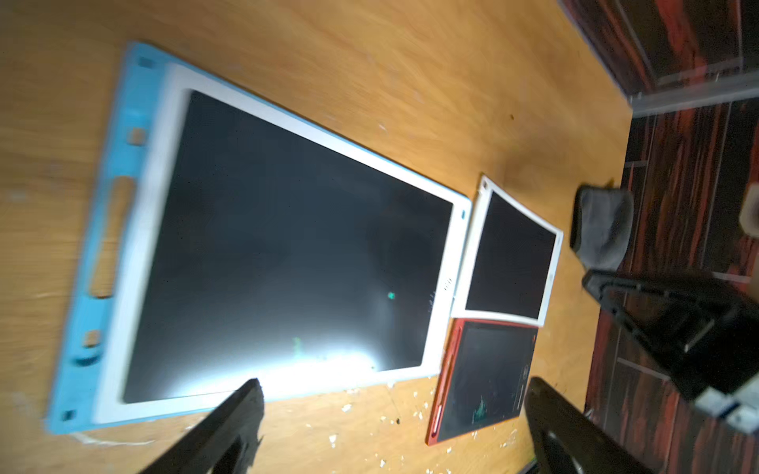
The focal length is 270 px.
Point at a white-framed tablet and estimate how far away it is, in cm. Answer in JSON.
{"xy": [512, 249], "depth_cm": 37.7}
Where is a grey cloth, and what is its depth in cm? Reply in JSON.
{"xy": [602, 221], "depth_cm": 52.4}
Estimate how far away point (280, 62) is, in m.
0.18
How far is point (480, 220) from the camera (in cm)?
32.4
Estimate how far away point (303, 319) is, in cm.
20.5
